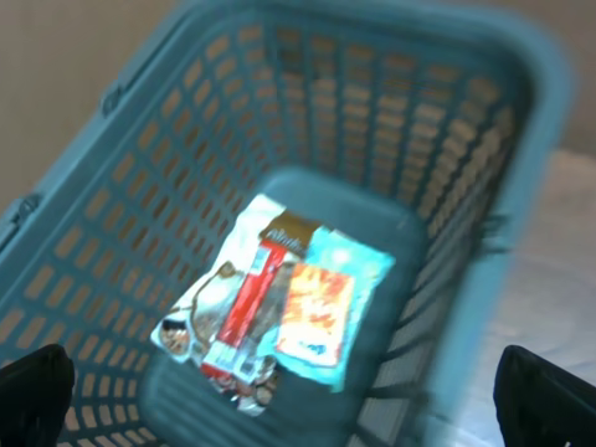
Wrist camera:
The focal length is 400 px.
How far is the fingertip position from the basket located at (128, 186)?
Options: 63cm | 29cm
29cm
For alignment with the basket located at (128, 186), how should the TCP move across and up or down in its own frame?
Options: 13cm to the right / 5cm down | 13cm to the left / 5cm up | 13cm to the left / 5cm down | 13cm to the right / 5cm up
13cm to the left / 5cm down
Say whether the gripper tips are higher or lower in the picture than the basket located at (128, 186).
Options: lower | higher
lower
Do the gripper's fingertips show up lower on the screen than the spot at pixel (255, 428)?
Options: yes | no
no
